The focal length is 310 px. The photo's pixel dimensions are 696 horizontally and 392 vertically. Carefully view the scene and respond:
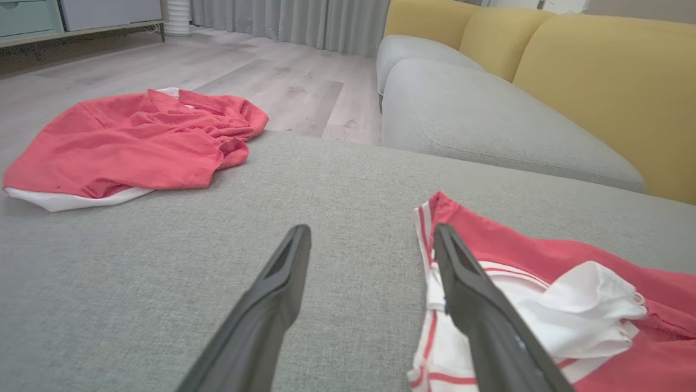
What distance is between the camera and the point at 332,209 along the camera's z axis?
0.294 meters

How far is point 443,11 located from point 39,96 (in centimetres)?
256.0

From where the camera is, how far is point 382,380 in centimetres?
17.3

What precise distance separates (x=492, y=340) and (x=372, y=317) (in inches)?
5.87

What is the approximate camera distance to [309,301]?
20.9 centimetres

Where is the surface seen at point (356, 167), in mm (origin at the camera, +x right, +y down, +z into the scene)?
(10, -34, 380)

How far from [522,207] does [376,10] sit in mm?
3560

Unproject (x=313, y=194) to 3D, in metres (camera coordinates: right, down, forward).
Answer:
(-0.034, -0.001, 0.312)

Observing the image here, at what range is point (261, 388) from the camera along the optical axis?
63 mm

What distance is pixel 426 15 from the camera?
250.6cm

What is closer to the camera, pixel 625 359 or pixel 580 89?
pixel 625 359

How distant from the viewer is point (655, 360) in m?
0.181

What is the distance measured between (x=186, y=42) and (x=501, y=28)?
241.8cm

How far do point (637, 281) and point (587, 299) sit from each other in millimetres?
83

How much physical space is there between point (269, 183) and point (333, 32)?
11.765 feet

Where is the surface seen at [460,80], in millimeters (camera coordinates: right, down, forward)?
(389, -399, 1071)

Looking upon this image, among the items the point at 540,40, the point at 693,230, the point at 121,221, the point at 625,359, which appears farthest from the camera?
the point at 540,40

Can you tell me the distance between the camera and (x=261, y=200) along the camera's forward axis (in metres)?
0.296

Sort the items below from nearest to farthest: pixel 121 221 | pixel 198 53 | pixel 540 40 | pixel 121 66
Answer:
pixel 121 221, pixel 540 40, pixel 121 66, pixel 198 53

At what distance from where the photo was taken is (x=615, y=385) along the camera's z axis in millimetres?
167

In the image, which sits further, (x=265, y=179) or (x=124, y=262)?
(x=265, y=179)

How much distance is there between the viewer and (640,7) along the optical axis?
115.7 centimetres

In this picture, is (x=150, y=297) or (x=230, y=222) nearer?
(x=150, y=297)
